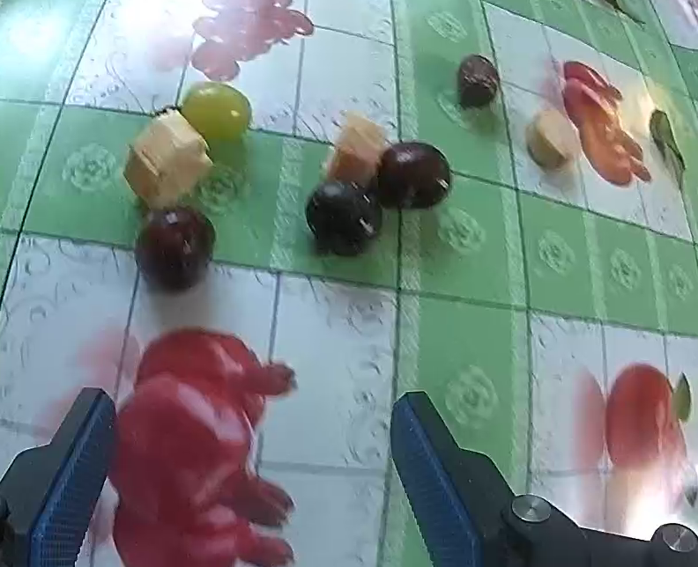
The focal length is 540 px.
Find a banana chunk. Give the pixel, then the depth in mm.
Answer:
(168, 160), 165 mm

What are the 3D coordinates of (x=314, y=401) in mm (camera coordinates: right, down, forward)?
(-11, 40, 183)

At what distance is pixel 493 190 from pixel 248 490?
165 millimetres

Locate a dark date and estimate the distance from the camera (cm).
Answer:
(477, 81), 24.1 cm

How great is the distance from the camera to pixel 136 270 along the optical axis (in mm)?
178

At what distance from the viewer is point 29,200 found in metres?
0.173

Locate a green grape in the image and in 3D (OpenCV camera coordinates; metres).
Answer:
(217, 112), at (-0.047, -0.063, 0.187)

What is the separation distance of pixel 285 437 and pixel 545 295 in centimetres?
13.0

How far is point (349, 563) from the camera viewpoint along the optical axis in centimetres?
16.8

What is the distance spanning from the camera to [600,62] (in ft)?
1.046

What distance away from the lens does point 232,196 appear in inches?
7.80

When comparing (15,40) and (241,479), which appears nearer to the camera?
(241,479)

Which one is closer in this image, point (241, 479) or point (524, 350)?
point (241, 479)

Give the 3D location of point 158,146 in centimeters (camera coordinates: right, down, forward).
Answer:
(-6.1, -4.5, 16.4)

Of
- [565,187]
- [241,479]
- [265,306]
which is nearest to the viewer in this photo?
[241,479]

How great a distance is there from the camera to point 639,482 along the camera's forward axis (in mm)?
219

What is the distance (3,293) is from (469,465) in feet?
0.516

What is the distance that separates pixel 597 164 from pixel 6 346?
0.295 meters

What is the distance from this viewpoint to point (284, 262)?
0.644 ft

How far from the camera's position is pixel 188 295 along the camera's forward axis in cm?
18.1
